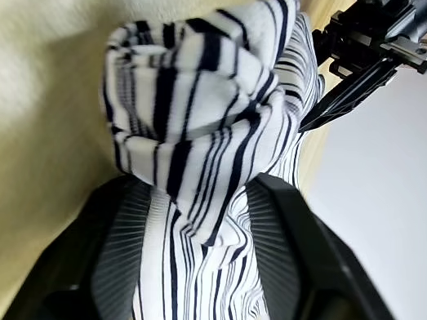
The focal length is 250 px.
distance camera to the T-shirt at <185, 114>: 6.6cm
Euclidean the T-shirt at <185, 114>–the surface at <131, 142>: 1.8cm
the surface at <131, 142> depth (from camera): 7.0cm
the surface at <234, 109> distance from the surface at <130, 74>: 2.9cm
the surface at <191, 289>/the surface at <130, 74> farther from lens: the surface at <191, 289>
